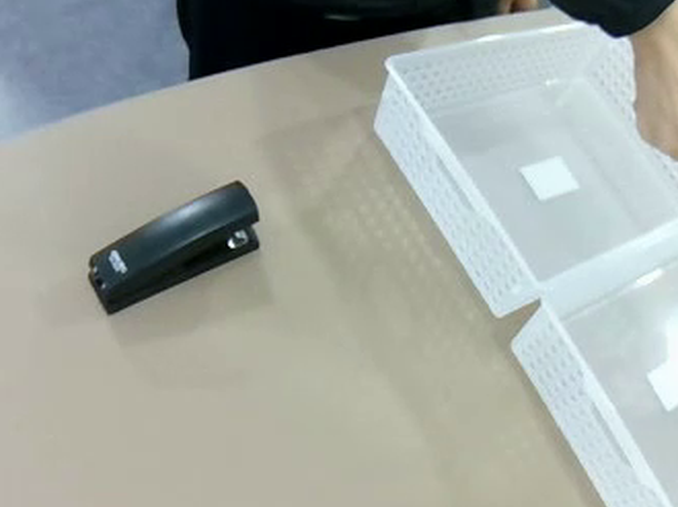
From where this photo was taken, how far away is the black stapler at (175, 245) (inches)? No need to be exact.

approx. 18in

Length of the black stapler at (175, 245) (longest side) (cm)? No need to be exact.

approx. 12cm

